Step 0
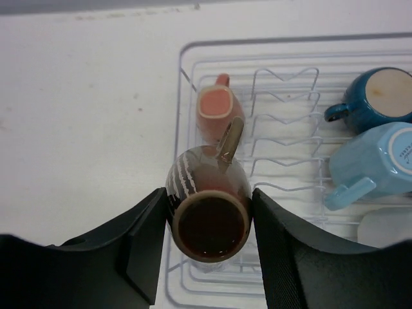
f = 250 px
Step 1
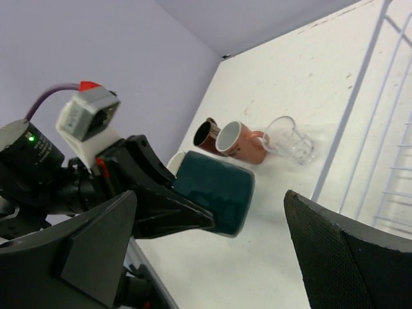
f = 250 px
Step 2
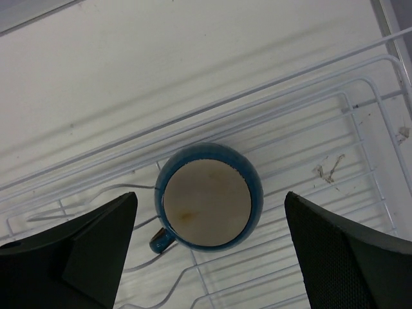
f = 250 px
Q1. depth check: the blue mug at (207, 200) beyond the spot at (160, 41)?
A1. No.

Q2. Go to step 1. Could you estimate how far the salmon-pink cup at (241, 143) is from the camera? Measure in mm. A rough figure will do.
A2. 461 millimeters from the camera.

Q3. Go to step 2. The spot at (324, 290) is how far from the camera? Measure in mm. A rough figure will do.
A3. It's about 97 millimeters away.

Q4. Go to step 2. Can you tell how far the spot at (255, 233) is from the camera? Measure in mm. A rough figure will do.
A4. Depth: 266 millimeters.

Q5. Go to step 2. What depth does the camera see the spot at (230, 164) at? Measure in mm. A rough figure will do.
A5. Roughly 179 millimeters from the viewpoint.

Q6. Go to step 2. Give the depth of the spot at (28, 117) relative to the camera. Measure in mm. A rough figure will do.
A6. Depth: 271 millimeters.

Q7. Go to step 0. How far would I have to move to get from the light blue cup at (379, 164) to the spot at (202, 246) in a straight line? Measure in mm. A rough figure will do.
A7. Straight line: 211 millimeters.

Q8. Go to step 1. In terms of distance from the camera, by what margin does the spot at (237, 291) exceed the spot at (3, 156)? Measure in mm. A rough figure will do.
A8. It's 181 millimeters farther away.

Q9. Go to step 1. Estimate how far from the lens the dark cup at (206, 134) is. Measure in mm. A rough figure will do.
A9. Somewhere near 590 millimeters.

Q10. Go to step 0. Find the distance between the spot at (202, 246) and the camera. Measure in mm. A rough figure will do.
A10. Approximately 131 millimeters.

